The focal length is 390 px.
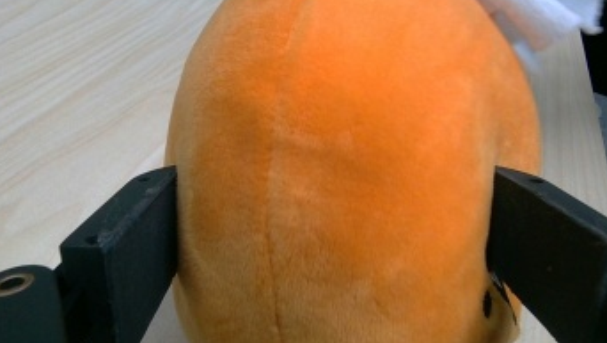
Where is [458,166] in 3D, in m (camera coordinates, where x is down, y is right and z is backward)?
(-0.001, 0.030, -0.075)

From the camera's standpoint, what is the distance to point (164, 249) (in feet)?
0.25

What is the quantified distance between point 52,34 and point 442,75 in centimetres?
24.0

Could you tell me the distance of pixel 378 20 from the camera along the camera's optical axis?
7.4 cm

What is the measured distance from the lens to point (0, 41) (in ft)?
0.69

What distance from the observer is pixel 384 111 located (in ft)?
0.23

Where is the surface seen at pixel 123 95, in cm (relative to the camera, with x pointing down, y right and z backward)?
(-4.1, -9.6, -20.1)

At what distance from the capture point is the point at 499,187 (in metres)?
0.08

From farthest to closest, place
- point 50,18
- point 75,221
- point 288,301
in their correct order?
point 50,18, point 75,221, point 288,301

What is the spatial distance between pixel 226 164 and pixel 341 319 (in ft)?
0.11

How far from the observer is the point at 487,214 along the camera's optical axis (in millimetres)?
83

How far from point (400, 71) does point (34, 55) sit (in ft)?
0.73

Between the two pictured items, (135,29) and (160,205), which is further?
(135,29)

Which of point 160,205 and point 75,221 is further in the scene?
point 75,221

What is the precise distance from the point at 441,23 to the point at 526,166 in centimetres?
4.3

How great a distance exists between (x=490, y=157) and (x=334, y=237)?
0.136 ft

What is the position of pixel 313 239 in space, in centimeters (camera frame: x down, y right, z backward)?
(1.2, 0.2, -6.8)

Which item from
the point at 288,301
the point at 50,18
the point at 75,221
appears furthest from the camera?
the point at 50,18

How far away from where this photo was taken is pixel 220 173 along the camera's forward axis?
72mm

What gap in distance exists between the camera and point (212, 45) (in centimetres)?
7.9

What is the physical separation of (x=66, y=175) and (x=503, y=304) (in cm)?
16.8

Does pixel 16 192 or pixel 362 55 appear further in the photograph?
pixel 16 192

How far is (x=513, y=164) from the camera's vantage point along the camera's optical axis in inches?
3.66
